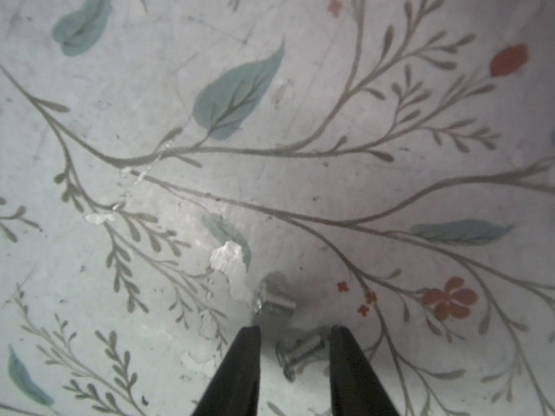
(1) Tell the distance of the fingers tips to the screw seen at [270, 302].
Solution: 16 millimeters
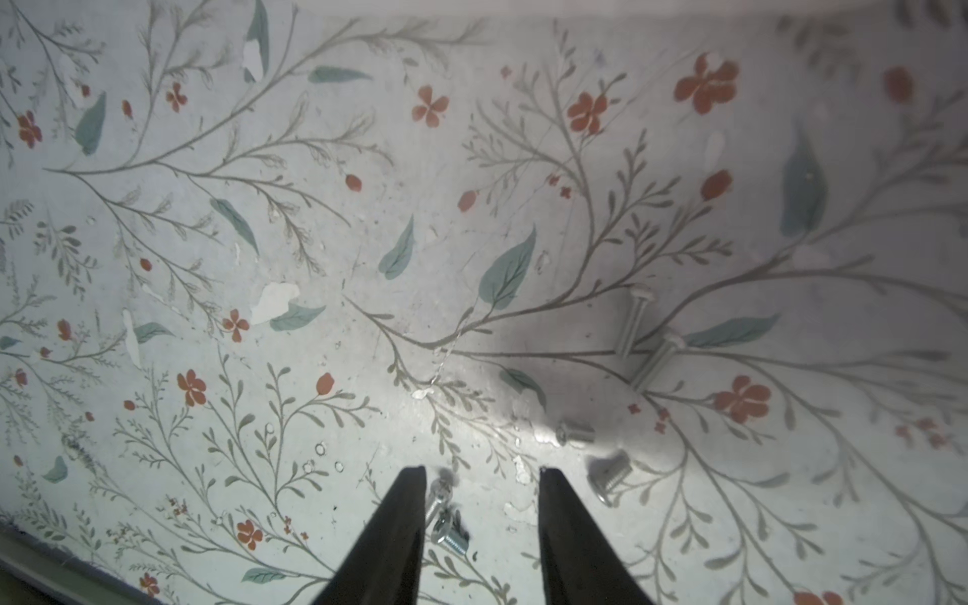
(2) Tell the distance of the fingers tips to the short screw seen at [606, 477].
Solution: 61 millimeters
